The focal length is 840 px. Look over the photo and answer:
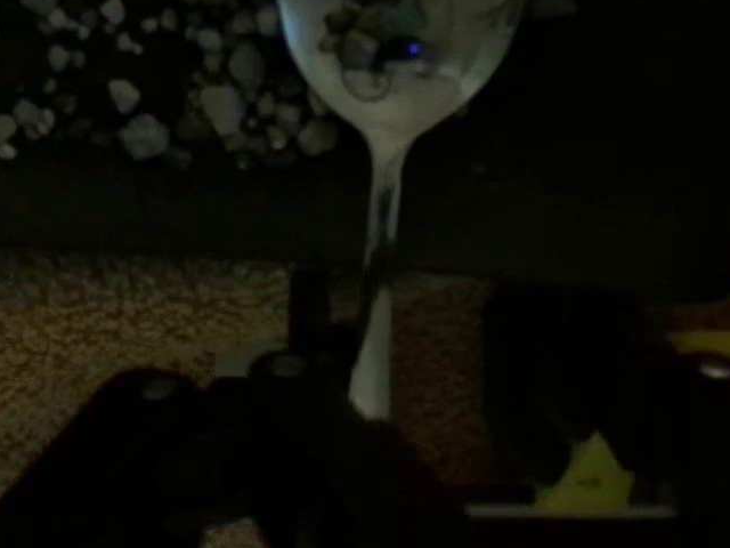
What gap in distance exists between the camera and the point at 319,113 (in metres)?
0.16

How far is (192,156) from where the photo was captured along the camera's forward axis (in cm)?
16.1

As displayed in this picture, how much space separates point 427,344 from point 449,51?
0.07 meters

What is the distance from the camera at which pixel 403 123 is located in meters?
0.15

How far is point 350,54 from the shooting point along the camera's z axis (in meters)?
0.15

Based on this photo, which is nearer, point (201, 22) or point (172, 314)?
point (201, 22)

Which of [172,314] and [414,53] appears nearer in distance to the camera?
[414,53]

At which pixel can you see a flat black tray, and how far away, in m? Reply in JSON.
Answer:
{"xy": [619, 209], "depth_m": 0.151}

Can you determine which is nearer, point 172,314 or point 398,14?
point 398,14

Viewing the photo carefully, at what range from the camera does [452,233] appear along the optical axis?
16.1cm

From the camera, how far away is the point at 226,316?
0.18m

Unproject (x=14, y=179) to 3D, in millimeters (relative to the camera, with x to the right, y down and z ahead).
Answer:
(-70, -19, 162)

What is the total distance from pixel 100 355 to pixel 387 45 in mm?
91

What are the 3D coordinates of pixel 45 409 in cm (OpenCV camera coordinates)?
(-7.2, 3.1, 18.5)

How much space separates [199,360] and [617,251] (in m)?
0.09

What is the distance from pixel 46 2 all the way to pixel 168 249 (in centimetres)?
5.3

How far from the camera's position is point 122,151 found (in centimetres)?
16.2

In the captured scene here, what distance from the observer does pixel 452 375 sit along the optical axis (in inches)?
7.43
